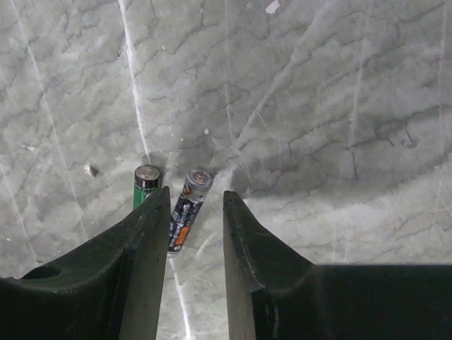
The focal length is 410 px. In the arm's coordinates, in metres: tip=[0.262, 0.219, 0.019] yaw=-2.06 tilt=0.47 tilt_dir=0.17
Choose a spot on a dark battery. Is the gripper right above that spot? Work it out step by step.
Dark battery: at (146, 173)
Spot straight below the gripper: (200, 189)
Gap right in the image ≈ -0.021 m
Gap up in the image ≈ 0.005 m
Image right, in the arm's axes = (cos(yaw), sin(yaw)) = (cos(-2.06), sin(-2.06)) = (-0.470, -0.883)
Image up, in the arm's axes = (-sin(yaw), cos(yaw)) = (0.883, -0.470)
Move = gap right × image right + gap up × image up = -0.021 × (-0.470, -0.883) + 0.005 × (0.883, -0.470) = (0.014, 0.016) m
Goal = tip + move = (0.262, 0.219) + (0.014, 0.016) = (0.276, 0.235) m
Length of the move = √(0.014² + 0.016²) = 0.021 m
Lined up (within 0.02 m)? 0.021 ≥ 0.02, so no
